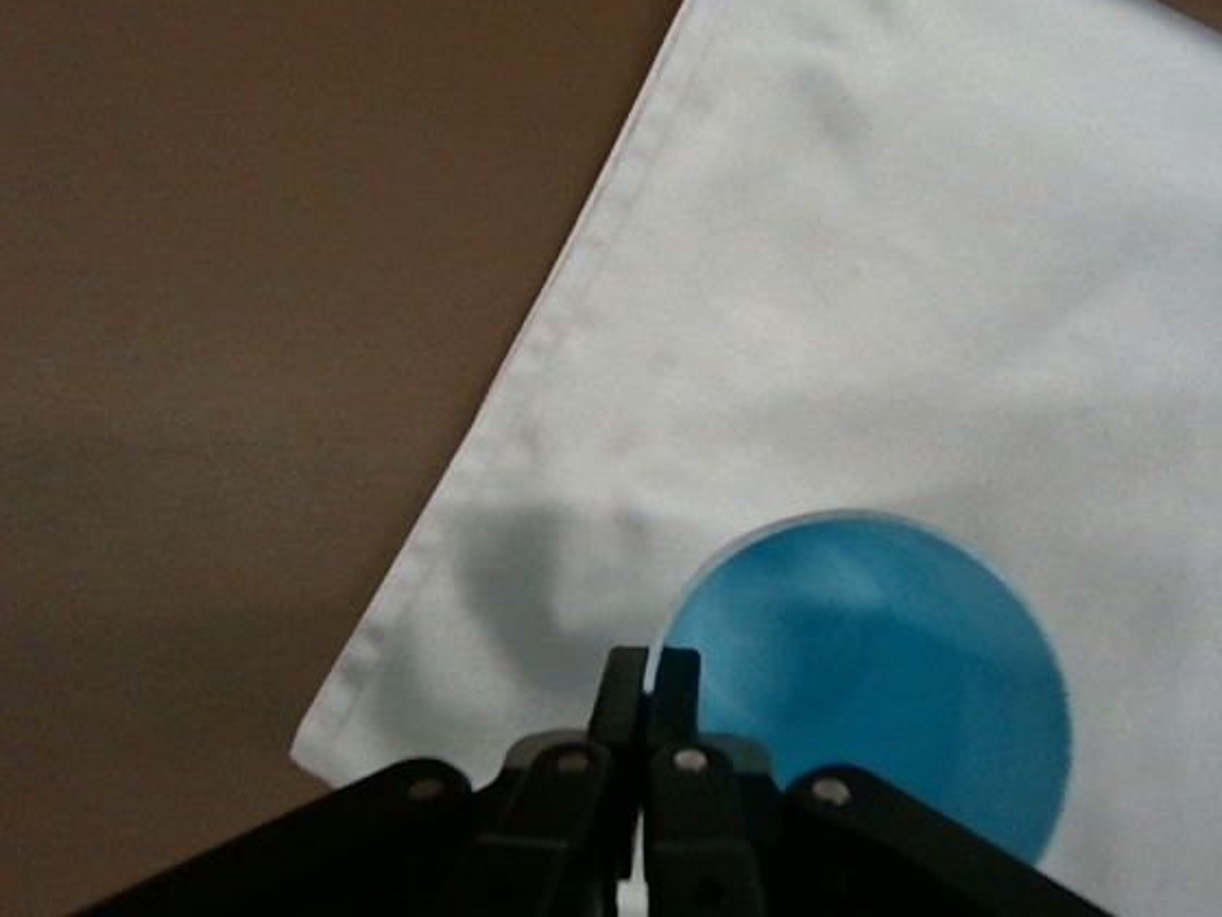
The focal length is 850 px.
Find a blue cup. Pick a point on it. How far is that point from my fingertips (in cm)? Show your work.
Where the fingertips would meet: at (652, 722), depth ≈ 16.4 cm
Blue cup: at (873, 688), depth ≈ 20.5 cm
Ahead = object depth - fingertip depth = 20.5 - 16.4 = 4.1 cm
Right of the fingertips ≈ 5.1 cm
Down from the fingertips ≈ 0.7 cm
Straight-line distance = √(ahead² + right² + down²) = √(4.1² + 5.1² + 0.7²) = 6.6 cm
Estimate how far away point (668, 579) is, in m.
0.265
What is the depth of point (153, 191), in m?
0.267
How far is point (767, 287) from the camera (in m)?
0.277
